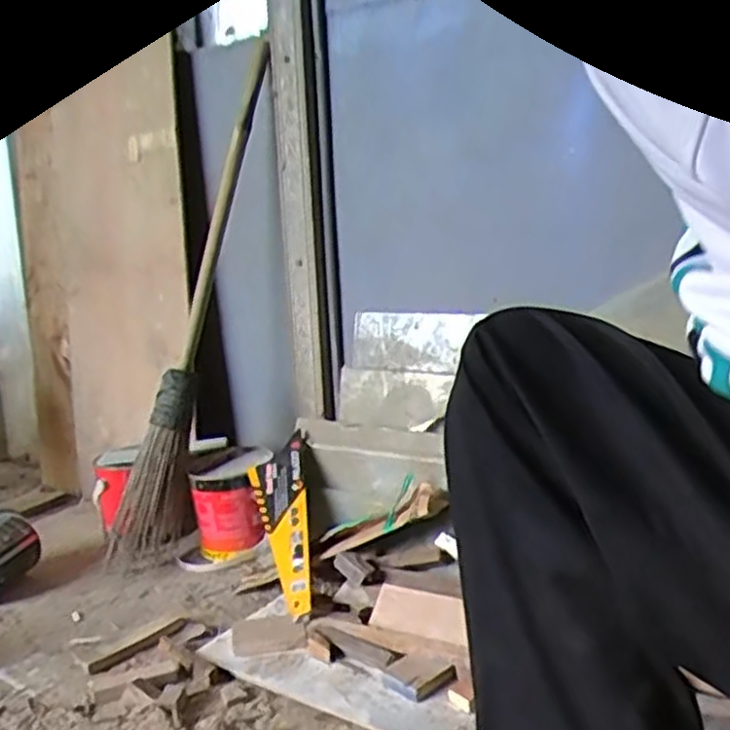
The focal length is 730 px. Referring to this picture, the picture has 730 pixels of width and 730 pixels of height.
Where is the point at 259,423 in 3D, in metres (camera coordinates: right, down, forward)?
(-0.214, 0.119, 1.483)

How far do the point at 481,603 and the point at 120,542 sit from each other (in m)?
0.83

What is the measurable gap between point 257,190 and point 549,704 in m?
1.10

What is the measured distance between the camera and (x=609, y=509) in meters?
0.47

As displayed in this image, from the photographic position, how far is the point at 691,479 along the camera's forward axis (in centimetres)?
44.5

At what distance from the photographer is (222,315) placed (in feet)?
4.59

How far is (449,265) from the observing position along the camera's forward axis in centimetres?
124.5

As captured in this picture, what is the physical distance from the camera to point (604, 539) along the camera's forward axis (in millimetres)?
464

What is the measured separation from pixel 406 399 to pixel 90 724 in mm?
650

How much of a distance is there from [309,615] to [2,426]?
5.331 feet

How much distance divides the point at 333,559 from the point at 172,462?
0.37 meters

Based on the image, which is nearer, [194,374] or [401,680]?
[401,680]

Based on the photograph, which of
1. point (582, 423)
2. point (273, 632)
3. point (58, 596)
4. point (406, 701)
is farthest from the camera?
point (58, 596)

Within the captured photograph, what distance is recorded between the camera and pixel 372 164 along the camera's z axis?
1249mm

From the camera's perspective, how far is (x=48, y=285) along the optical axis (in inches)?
63.98

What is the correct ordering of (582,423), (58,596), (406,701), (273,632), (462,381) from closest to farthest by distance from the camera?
(582,423) → (462,381) → (406,701) → (273,632) → (58,596)

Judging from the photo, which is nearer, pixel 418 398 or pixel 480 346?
pixel 480 346

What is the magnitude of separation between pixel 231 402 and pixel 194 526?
0.26m

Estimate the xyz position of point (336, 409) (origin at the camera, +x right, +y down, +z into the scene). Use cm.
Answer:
(-5.1, 7.9, 130.3)

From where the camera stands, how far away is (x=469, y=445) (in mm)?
554

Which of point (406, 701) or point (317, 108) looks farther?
point (317, 108)

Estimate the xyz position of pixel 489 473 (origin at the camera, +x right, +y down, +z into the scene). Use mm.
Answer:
(90, 79, 531)

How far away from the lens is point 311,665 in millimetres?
938
